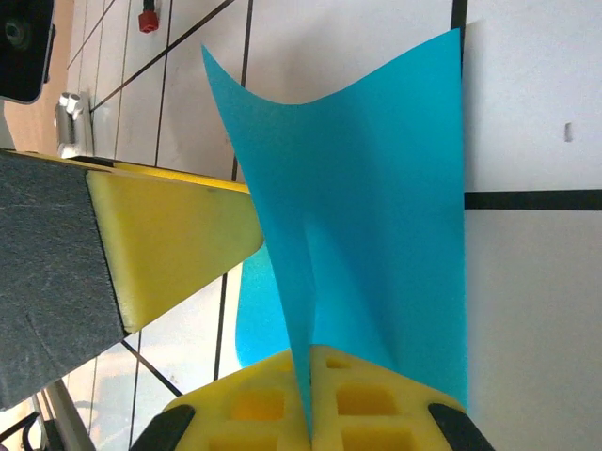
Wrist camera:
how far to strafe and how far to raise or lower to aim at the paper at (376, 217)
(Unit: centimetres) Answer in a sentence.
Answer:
Shift 1.9 centimetres right and 3.0 centimetres up.
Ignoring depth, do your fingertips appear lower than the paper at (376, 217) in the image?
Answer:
Yes.
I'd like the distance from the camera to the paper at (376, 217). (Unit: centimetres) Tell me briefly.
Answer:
Roughly 10.1 centimetres.
